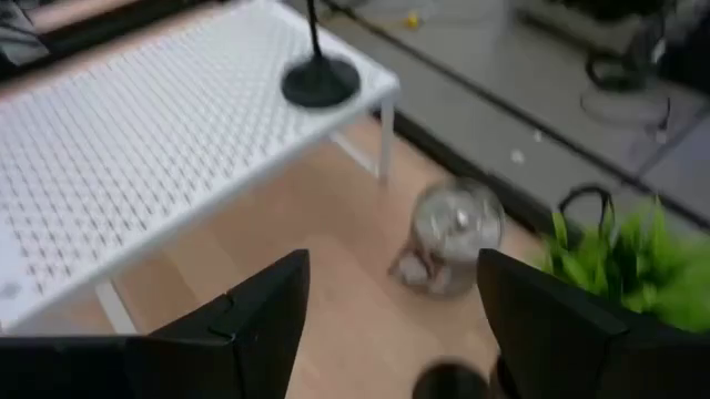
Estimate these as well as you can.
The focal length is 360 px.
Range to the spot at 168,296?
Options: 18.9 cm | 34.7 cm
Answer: 34.7 cm
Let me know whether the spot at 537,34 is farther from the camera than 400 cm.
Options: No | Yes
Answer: No
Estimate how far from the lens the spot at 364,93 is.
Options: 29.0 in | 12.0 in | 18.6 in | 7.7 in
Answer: 12.0 in
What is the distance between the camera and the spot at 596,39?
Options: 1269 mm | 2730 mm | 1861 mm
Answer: 1861 mm
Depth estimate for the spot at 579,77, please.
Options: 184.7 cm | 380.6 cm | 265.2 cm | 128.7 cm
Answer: 184.7 cm
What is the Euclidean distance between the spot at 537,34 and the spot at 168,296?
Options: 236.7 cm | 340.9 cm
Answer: 236.7 cm
